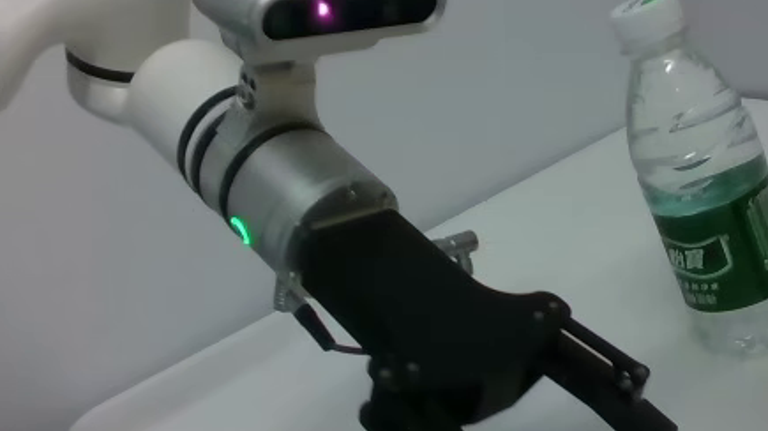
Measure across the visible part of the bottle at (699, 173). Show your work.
True size ≈ 5.6 cm
Edge pixels: (645, 193), (762, 151)
Apparent size = √((762 - 645)² + (193 - 151)²) = 124 px
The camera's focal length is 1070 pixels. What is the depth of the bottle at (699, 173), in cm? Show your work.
Depth = focal length · true size / apparent size = 1070 · 5.6 / 124 = 48.3 cm
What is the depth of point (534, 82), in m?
0.936
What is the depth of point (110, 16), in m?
0.467
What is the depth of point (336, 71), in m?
0.873
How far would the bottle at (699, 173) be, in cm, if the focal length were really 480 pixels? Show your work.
Depth = focal length · true size / apparent size = 480 · 5.6 / 124 = 21.7 cm
